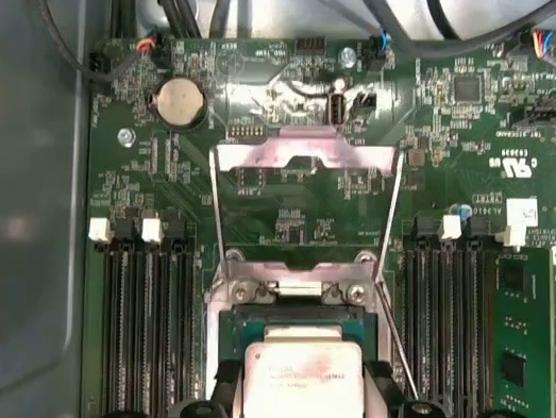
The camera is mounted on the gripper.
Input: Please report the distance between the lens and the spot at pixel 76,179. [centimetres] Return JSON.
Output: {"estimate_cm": 17.4}
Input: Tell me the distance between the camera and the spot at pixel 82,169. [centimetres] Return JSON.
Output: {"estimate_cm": 17.8}
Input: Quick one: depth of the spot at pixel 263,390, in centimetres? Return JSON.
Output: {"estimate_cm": 15.0}
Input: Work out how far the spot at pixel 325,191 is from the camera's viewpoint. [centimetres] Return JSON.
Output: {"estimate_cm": 17.9}
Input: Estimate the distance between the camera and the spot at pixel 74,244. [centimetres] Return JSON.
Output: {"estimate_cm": 17.2}
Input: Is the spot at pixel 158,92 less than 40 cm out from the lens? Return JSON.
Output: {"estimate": true}
